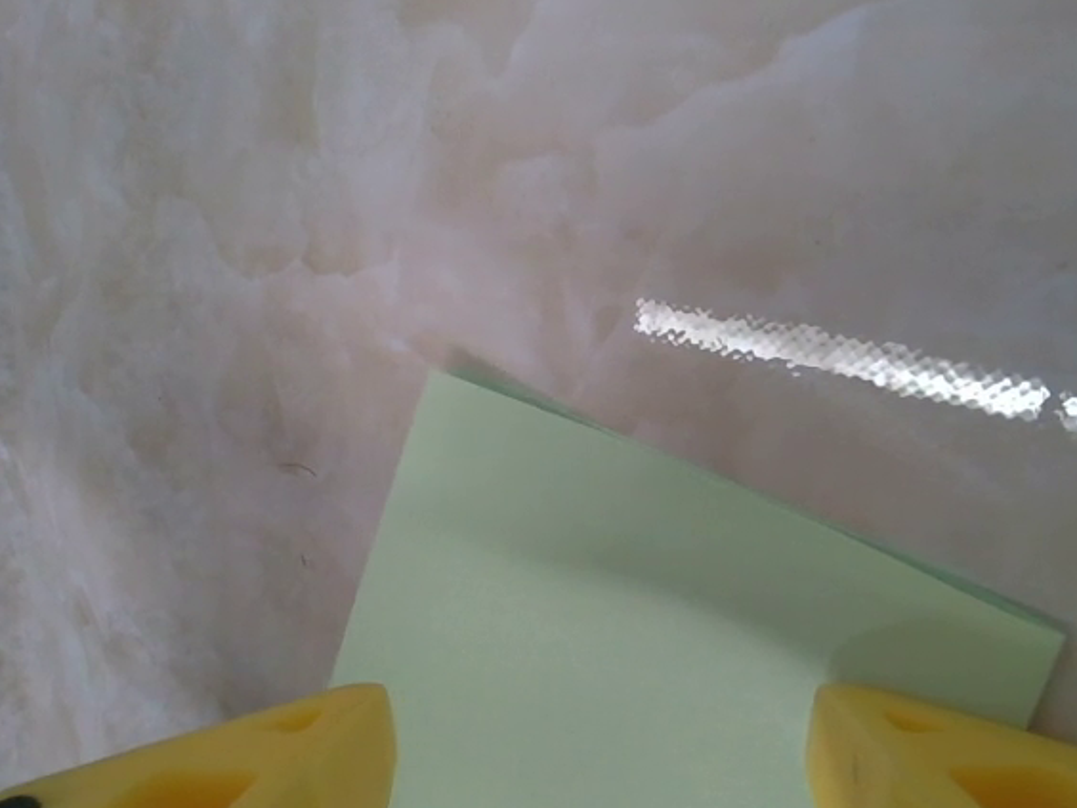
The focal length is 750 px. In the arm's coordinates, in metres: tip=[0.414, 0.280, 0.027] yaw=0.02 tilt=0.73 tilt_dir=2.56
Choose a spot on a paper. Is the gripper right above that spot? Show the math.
Paper: at (602, 629)
Where the gripper would land: (674, 678)
Error right in the image ≈ -0.012 m
Error up in the image ≈ 0.005 m
Image right, in the arm's axes = (cos(yaw), sin(yaw)) = (cos(0.02), sin(0.02)) = (1.000, 0.020)
Image up, in the arm's axes = (-sin(yaw), cos(yaw)) = (-0.020, 1.000)
Move = error right * image right + error up * image up = -0.012 * (1.000, 0.020) + 0.005 * (-0.020, 1.000) = (-0.012, 0.005) m
Goal = tip + move = (0.414, 0.280) + (-0.012, 0.005) = (0.402, 0.285) m
Distance to move = sqrt((-0.012)^2 + 0.005^2) = 0.013 m
Lined up (within 0.02 m)? 0.013 < 0.02, so yes
